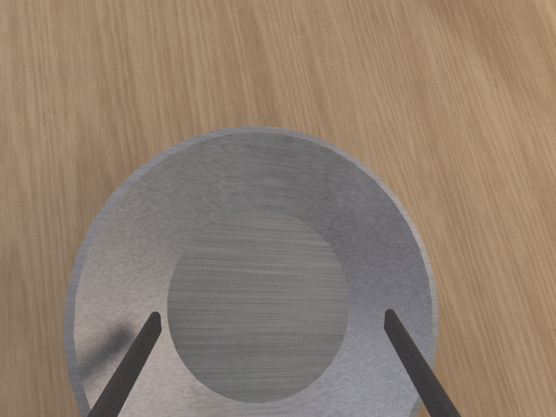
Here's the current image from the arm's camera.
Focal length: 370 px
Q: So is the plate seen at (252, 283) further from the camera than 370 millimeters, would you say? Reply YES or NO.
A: NO
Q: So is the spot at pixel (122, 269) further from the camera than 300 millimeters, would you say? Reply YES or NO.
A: NO
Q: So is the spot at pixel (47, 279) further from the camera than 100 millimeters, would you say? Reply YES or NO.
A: YES
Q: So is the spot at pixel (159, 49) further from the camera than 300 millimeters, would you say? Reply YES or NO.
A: NO
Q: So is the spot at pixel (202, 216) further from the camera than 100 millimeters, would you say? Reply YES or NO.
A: YES
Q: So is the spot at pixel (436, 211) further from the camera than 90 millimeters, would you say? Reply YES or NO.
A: YES
